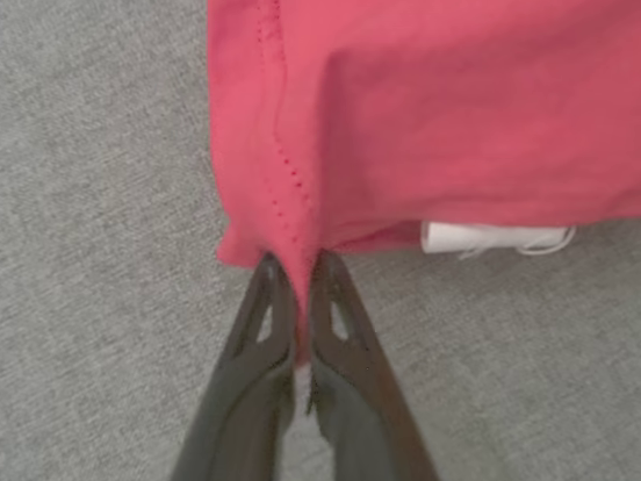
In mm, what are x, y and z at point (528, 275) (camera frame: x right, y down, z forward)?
(47, 8, 130)

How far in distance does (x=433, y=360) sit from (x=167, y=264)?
0.213 feet

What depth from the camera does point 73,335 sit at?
0.432 feet

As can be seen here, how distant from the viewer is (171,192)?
13.5cm

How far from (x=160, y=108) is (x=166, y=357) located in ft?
0.197

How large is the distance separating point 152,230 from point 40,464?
0.194ft

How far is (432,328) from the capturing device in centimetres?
13.0

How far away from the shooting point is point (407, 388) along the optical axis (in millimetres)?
129

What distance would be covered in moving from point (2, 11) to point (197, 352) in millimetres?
105

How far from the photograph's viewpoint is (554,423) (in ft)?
0.421

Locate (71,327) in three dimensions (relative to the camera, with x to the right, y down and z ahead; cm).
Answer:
(-5.9, 2.0, 13.2)

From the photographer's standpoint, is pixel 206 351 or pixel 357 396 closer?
pixel 357 396

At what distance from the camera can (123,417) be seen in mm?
129

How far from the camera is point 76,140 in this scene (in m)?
0.138

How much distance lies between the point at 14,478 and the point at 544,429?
120mm

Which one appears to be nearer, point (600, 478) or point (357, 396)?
point (357, 396)

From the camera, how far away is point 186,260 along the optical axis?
0.133 m

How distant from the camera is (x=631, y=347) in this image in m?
0.129

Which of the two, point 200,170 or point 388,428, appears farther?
point 200,170

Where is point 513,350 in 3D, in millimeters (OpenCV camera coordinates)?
(43, 25, 129)

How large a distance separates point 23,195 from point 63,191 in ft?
0.034
